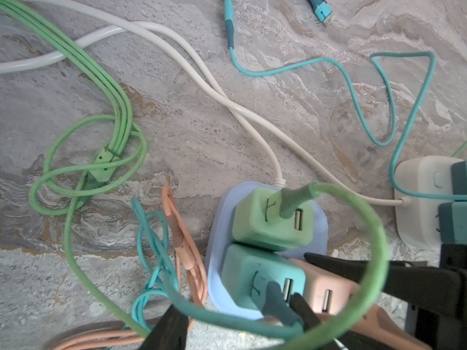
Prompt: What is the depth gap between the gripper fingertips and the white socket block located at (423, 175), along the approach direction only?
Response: 5.4 in along the approach axis.

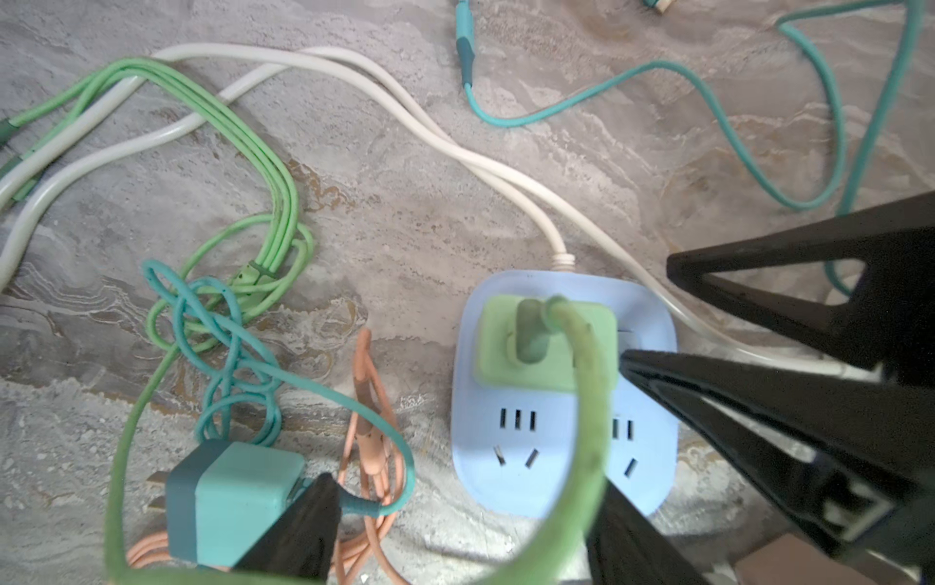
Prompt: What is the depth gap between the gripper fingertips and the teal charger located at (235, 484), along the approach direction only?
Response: 1.0 in along the approach axis.

